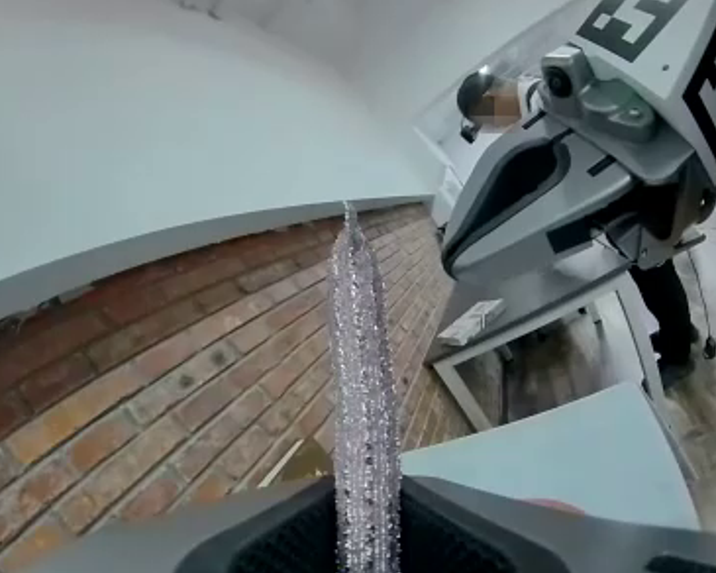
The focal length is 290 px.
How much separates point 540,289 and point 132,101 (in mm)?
1325

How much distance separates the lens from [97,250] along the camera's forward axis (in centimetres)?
35.4

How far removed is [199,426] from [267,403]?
0.155m

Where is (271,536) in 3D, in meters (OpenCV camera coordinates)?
(-0.022, 0.060, 0.055)

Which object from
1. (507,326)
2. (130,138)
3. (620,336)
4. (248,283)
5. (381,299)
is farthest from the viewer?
(620,336)

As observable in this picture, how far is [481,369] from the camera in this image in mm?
1586

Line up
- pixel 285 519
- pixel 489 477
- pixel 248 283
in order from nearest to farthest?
pixel 285 519
pixel 489 477
pixel 248 283

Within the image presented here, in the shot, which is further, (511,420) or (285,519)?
(511,420)

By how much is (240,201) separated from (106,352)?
39.8 centimetres

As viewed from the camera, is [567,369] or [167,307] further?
[567,369]

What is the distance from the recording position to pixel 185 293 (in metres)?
0.571

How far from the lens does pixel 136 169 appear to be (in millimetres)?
446

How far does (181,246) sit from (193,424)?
34.3 cm

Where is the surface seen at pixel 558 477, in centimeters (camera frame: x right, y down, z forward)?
(30.9, 28.4, 34.3)

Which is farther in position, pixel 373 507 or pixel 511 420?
pixel 511 420

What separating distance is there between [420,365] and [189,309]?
2.781 ft

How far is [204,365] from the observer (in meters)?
0.519

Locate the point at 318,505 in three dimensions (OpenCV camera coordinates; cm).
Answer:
(-1.2, 6.5, 7.4)

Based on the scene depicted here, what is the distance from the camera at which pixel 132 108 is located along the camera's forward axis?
504 millimetres

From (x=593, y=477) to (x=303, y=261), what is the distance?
878 millimetres

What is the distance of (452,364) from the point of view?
3.553 feet

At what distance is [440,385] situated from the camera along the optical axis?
114.3 centimetres

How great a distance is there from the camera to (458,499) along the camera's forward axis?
0.072m
